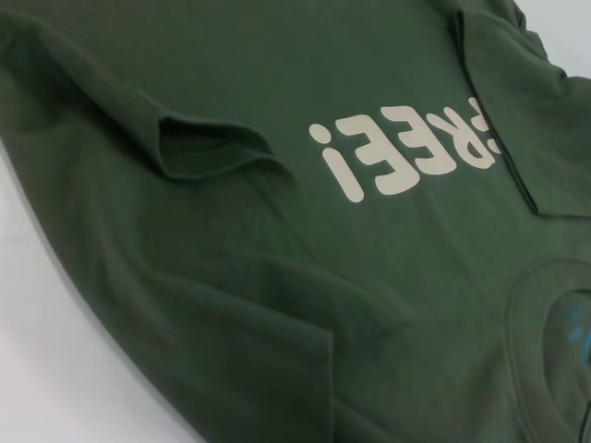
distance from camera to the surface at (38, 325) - 18 cm
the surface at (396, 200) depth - 30 cm
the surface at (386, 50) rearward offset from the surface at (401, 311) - 15 cm
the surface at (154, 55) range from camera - 28 cm
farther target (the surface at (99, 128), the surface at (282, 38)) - the surface at (282, 38)
